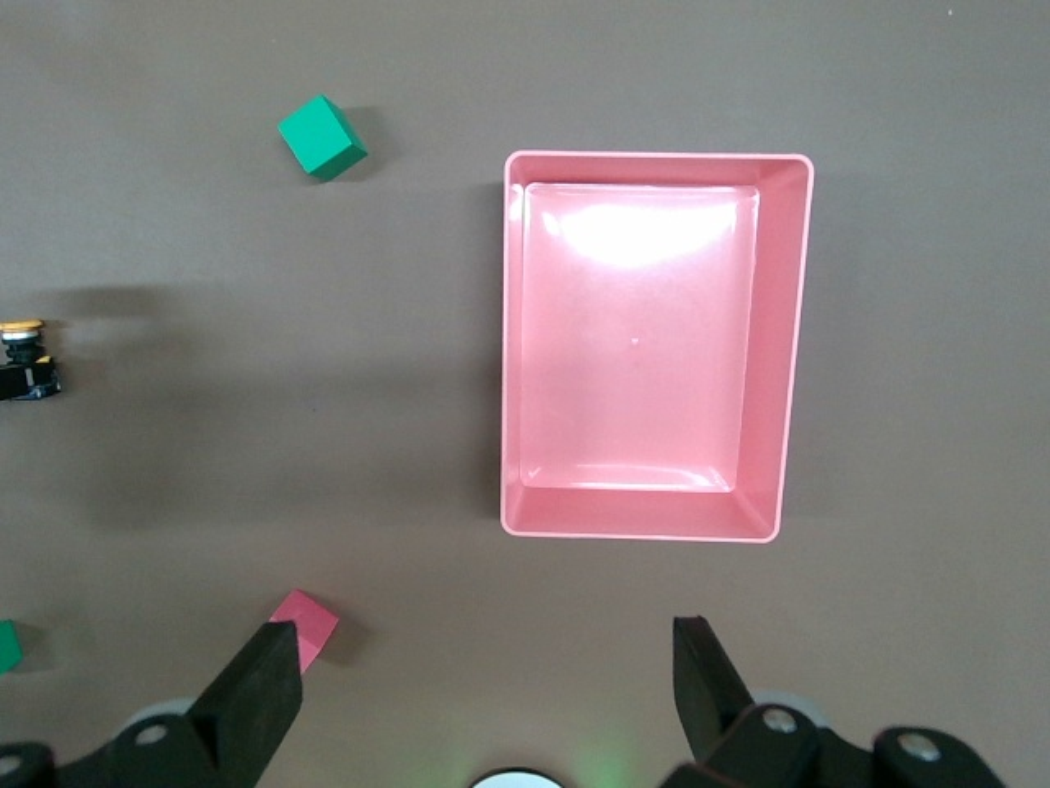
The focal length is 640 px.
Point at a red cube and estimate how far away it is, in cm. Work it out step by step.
Position in the image: (309, 626)
Edge pixels: (276, 611), (323, 646)
Size in pixels = sqrt((323 - 276)^2 + (646 - 611)^2) = 59 px
Actual size ≈ 6.3 cm
Distance from the camera = focal length * actual size / size in pixels = 640 * 6.3 / 59 = 68.3 cm
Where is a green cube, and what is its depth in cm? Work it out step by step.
Position in the image: (319, 137)
Edge pixels: (296, 157), (347, 121)
Size in pixels = sqrt((347 - 296)^2 + (157 - 121)^2) = 62 px
Actual size ≈ 5.5 cm
Distance from the camera = focal length * actual size / size in pixels = 640 * 5.5 / 62 = 56.8 cm
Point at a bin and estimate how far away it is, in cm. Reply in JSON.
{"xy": [657, 158], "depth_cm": 49.8}
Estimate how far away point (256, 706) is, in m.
0.125
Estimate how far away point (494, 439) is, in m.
0.654
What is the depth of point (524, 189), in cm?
59.1
